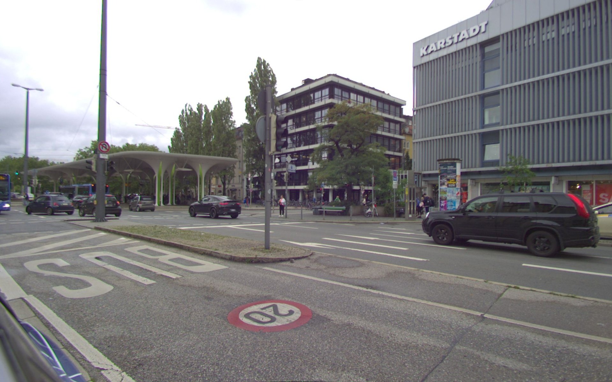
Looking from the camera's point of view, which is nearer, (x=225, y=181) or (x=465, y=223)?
(x=465, y=223)

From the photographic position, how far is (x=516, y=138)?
1235 inches

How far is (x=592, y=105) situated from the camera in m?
26.8

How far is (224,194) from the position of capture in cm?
7748

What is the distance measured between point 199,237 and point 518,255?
8950 mm

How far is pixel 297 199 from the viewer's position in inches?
2687

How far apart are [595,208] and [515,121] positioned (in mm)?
28499

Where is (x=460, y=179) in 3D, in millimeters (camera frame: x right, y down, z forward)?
(10668, -699, 21377)

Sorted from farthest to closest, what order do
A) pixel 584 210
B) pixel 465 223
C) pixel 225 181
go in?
pixel 225 181, pixel 465 223, pixel 584 210

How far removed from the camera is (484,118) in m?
33.6

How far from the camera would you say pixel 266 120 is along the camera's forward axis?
739cm

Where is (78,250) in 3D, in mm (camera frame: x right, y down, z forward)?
(-5770, 1520, 8246)

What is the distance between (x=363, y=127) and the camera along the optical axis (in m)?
24.7

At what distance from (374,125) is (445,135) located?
16298 millimetres

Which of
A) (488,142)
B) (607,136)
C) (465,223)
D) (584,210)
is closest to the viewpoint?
(584,210)

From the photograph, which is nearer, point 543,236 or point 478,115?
point 543,236

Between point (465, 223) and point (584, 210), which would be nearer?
point (584, 210)

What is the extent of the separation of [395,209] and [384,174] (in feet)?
13.8

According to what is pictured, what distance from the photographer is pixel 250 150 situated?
2385 inches

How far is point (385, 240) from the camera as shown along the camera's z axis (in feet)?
36.0

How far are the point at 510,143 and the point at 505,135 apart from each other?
960 millimetres

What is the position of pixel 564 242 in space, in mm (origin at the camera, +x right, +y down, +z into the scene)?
(6669, 1283, 8057)

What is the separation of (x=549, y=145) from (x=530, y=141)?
1461 millimetres
